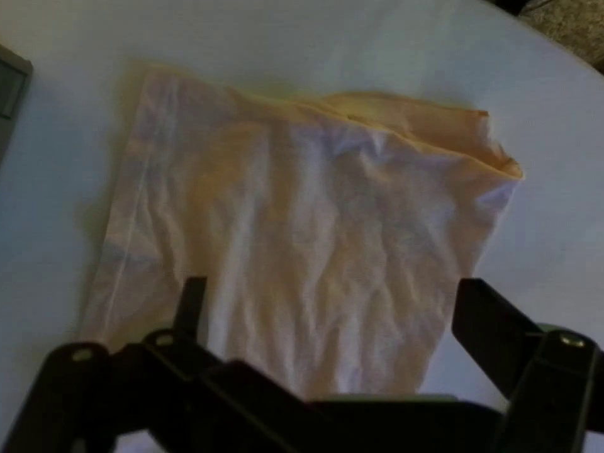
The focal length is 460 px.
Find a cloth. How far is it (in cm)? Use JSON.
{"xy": [323, 200], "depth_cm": 36.0}
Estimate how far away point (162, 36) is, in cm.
35.6
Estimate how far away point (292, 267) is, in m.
0.37
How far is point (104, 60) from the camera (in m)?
0.36
